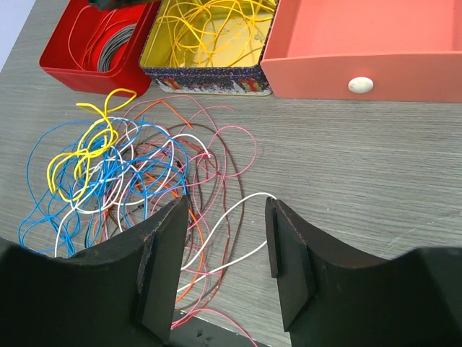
The Euclidean distance from the gripper fingertips to the salmon drawer at <404, 76> is 8 inches.
To line the gripper up with the white knob at <360, 86>, it needs to move 5 inches to the right.
Measured along the approach axis, the fingertips are short of the white knob at <360, 86> by 6 inches.
